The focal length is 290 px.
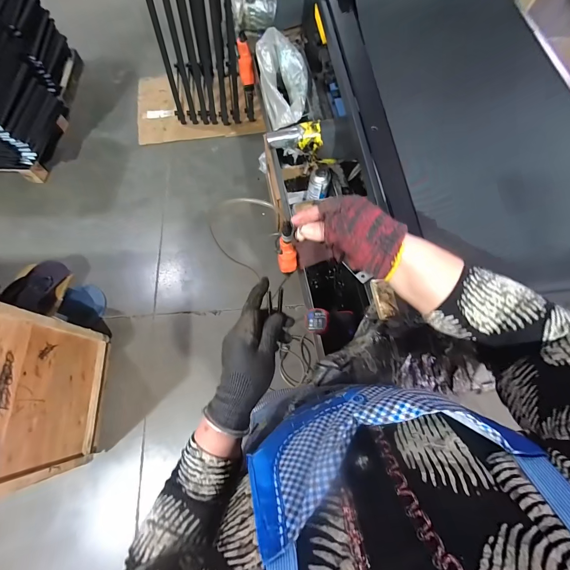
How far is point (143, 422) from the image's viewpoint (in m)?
1.330

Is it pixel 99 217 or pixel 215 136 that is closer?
pixel 99 217

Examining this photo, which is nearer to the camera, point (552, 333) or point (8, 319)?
point (552, 333)

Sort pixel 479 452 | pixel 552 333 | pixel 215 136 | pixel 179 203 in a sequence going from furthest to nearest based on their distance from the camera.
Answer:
pixel 215 136, pixel 179 203, pixel 552 333, pixel 479 452

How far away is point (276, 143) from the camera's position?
684 millimetres

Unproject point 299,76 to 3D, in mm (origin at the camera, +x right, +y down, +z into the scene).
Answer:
(44, -616, 862)

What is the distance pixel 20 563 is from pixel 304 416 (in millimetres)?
1689

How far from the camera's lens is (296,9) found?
2.891ft

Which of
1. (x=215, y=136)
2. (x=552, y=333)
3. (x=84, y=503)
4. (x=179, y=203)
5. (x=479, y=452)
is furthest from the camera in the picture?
(x=215, y=136)

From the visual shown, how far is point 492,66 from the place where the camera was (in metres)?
0.728

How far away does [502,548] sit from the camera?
0.166 meters

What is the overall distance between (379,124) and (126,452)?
5.139 feet

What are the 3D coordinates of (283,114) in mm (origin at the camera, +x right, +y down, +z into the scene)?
(-5, -500, 854)

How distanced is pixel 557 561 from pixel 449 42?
41.96 inches

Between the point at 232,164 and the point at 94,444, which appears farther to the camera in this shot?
the point at 232,164

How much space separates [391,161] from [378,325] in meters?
0.294

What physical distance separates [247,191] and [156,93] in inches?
43.76

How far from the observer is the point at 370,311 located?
56.2cm

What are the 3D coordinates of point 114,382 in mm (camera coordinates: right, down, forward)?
(-814, 467, 1390)

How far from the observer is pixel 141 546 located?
12.07 inches

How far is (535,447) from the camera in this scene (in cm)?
21.2

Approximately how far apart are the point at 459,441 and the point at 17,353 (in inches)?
48.45

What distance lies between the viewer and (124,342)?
1461 millimetres
